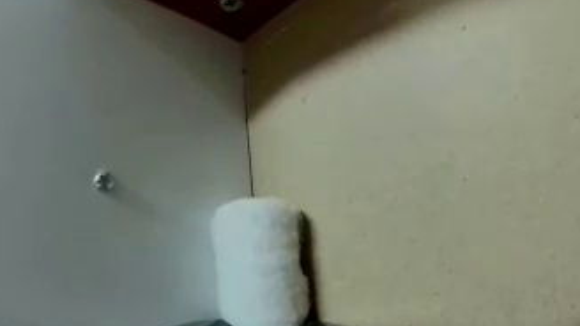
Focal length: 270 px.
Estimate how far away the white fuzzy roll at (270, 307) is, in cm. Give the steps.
True span ≈ 3.6 cm
Opposite edges: (221, 312), (309, 304)
Apparent span = sqrt((309 - 221)^2 + (312 - 304)^2) = 88 px
Distance = focal length * true span / apparent span = 270 * 3.6 / 88 = 11.0 cm
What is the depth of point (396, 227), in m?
0.09
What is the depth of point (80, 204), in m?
0.09
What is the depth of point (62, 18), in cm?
9.1
